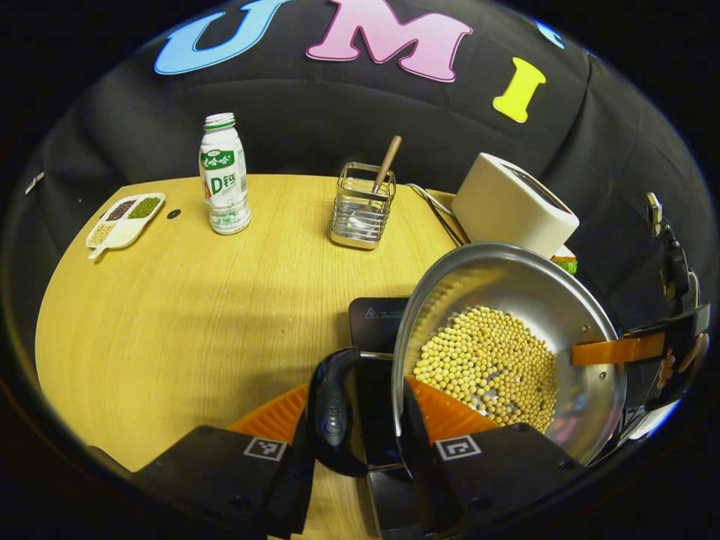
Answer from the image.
- Quick one: depth of the surface at (281,316) (meters)?
- 0.246 m
- Could you estimate how far the spoon located at (383,169) is from the camera (meters)?
- 0.323 m
- The surface at (193,373) or the surface at (427,172): which one is nearer the camera?
- the surface at (193,373)
- How far away does the surface at (428,137) sit from the point where this was shot (meters)?
- 0.519 m
